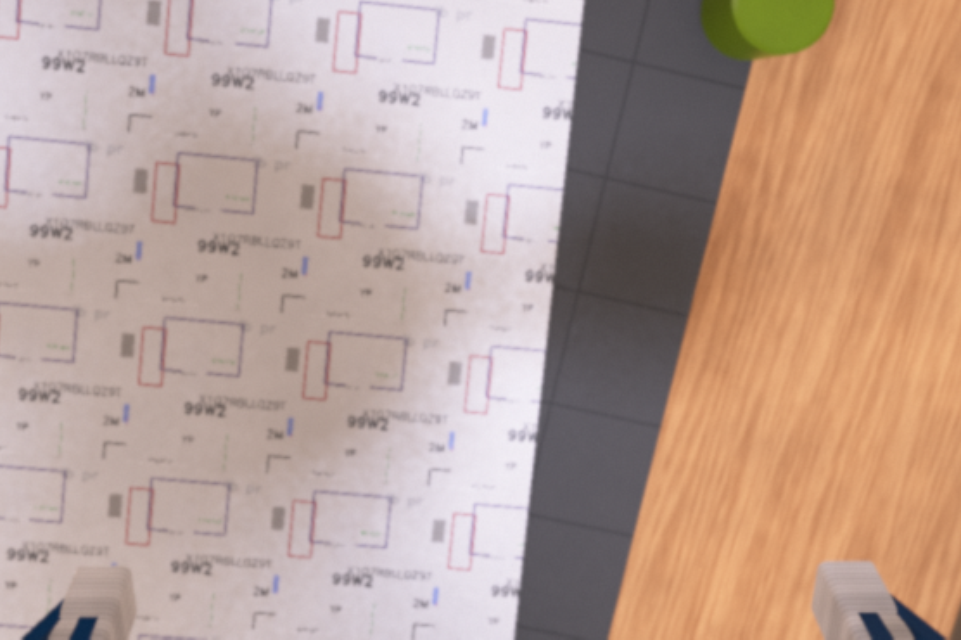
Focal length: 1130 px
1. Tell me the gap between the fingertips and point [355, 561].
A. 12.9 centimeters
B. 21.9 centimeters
B
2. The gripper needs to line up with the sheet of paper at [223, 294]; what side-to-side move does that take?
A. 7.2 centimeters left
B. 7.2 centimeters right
A
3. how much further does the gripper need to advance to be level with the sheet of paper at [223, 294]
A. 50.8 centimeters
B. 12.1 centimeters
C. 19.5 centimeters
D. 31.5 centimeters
C
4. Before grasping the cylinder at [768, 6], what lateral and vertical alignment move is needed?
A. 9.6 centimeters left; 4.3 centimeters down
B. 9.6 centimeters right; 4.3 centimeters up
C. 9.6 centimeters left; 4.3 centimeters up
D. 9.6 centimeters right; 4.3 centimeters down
B
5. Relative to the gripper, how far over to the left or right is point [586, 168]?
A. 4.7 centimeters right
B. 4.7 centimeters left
A
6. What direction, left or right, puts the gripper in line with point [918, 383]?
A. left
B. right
B
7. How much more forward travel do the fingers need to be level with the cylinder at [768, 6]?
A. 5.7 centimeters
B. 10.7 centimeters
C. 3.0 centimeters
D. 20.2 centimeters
D
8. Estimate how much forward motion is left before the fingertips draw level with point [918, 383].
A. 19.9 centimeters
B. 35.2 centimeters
A
